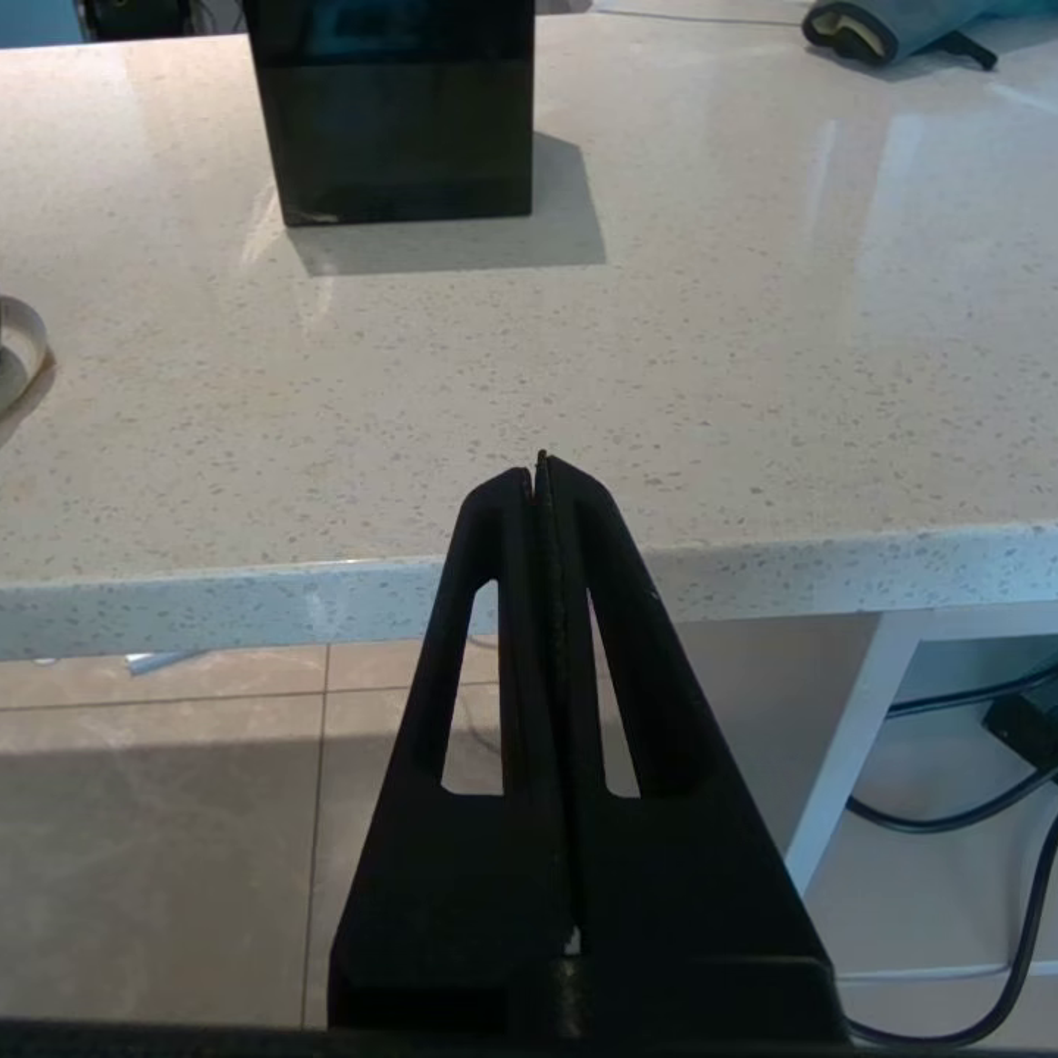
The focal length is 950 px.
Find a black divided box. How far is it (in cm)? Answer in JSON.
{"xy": [391, 75], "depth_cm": 41.0}
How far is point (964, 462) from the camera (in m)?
0.32
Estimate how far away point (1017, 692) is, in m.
0.64
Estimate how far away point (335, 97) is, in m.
0.42
